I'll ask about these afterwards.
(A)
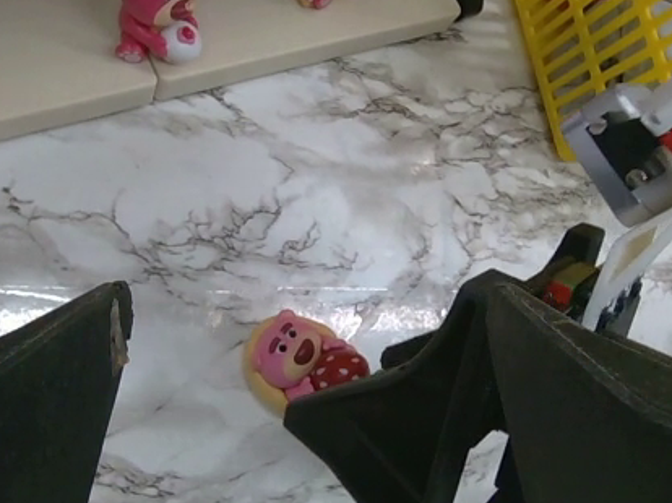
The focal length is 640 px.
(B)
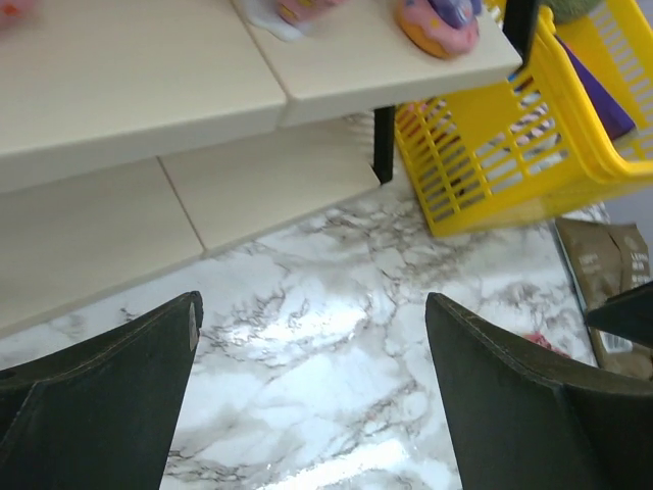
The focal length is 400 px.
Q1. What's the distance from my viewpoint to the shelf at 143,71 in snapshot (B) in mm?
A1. 158

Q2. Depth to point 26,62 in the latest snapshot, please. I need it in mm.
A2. 138

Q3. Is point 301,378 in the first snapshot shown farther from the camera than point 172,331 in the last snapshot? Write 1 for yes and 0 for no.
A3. 1

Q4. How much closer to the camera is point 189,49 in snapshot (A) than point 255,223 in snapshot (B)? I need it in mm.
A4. 65

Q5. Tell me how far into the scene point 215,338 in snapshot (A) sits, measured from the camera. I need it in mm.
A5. 347

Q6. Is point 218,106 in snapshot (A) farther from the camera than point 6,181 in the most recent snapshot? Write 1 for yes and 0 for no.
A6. 1

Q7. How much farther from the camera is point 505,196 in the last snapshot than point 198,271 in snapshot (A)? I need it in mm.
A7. 60

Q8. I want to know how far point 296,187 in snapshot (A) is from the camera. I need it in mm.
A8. 390

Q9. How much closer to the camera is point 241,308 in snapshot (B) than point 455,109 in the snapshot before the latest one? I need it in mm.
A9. 78

